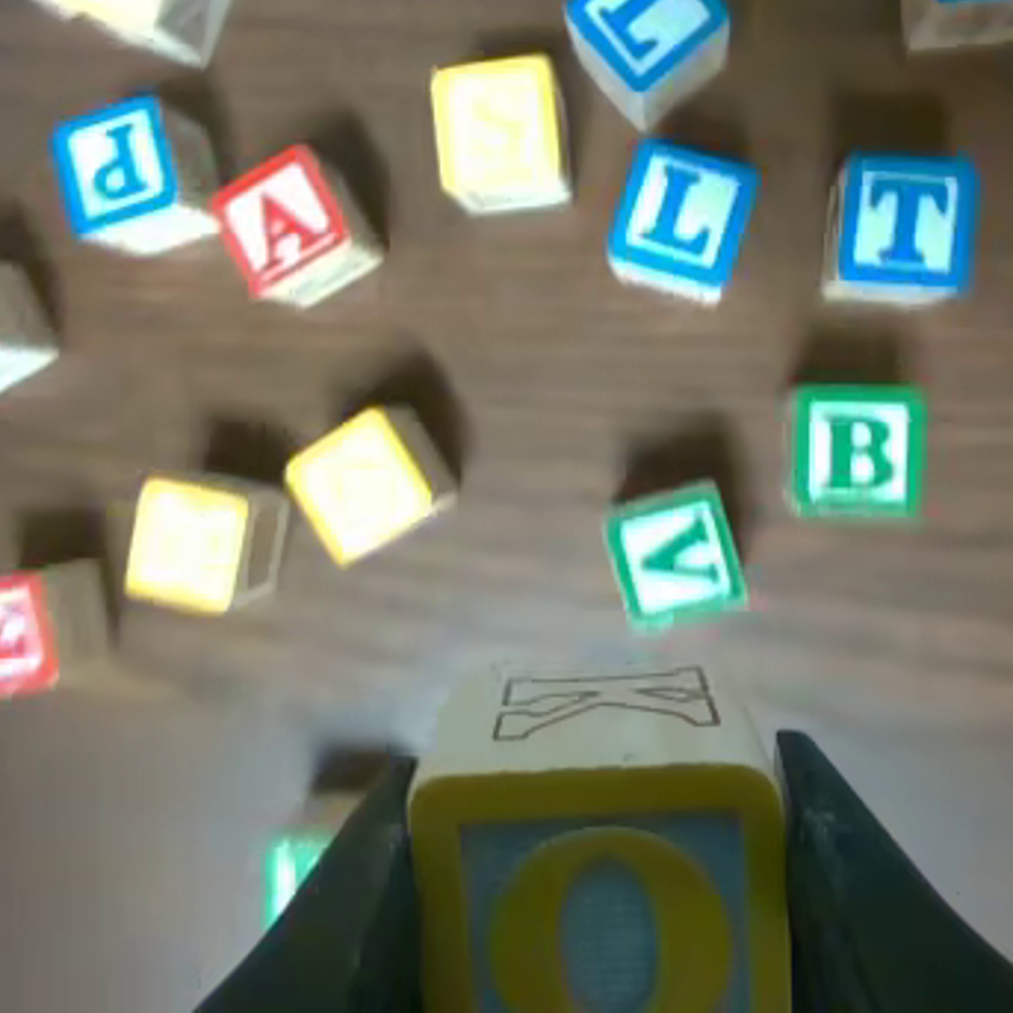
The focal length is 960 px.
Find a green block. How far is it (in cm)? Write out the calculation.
Location: (857, 426)
Opposite edges: (792, 450), (922, 450)
Size in pixels = 922 - 792 = 130 px
True size ≈ 3.1 cm
Distance = focal length × true size / size in pixels = 960 × 3.1 / 130 = 22.9 cm
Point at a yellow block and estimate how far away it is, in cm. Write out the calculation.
Location: (187, 521)
Opposite edges: (176, 608), (200, 486)
Size in pixels = √((200 - 176)² + (608 - 486)²) = 124 px
True size ≈ 3.3 cm
Distance = focal length × true size / size in pixels = 960 × 3.3 / 124 = 25.5 cm
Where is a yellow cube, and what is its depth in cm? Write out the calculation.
Location: (497, 95)
Opposite edges: (437, 142), (563, 128)
Size in pixels = √((563 - 437)² + (142 - 128)²) = 127 px
True size ≈ 3.2 cm
Distance = focal length × true size / size in pixels = 960 × 3.2 / 127 = 24.2 cm
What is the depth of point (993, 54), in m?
0.250
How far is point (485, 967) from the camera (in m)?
0.080
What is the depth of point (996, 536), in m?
0.256
